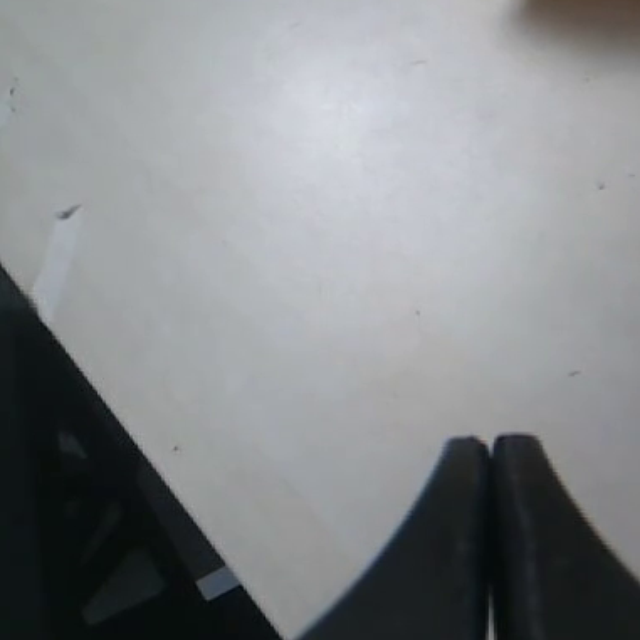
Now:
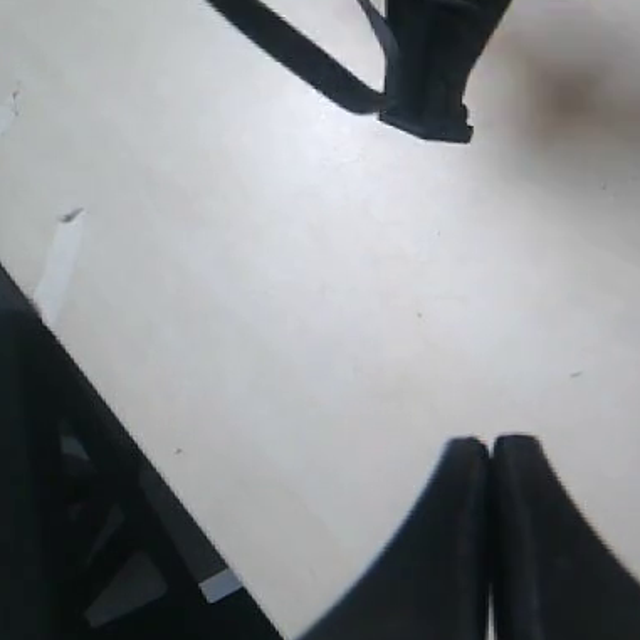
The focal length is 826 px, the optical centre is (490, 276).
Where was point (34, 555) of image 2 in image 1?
[31, 552]
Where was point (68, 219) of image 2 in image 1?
[65, 216]
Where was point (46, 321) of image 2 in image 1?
[43, 318]
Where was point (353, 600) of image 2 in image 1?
on the gripper
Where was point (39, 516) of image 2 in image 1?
[36, 513]
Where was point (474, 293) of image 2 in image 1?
[473, 291]
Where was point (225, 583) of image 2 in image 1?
[223, 581]
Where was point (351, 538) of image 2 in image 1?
[350, 536]
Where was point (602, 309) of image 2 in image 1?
[601, 308]
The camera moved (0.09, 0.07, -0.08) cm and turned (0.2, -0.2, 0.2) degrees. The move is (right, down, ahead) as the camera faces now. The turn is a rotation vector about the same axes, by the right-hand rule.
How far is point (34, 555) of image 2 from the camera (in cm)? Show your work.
In image 1: (31, 552)
Lens distortion: small
With the camera's turn undone = (31, 552) rotated by (-0.2, 0.2, -0.2) degrees = (35, 556)
Disparity in x = 35 − 34 = 1 px, too small to triangulate
Depth by eye ≈ 44.0 cm
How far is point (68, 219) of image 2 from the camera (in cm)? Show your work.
In image 1: (65, 216)
Lens distortion: small
With the camera's turn undone = (65, 216) rotated by (-0.2, 0.2, -0.2) degrees = (69, 220)
Disparity in x = 69 − 68 = 1 px, too small to triangulate
Depth by eye ≈ 46.8 cm
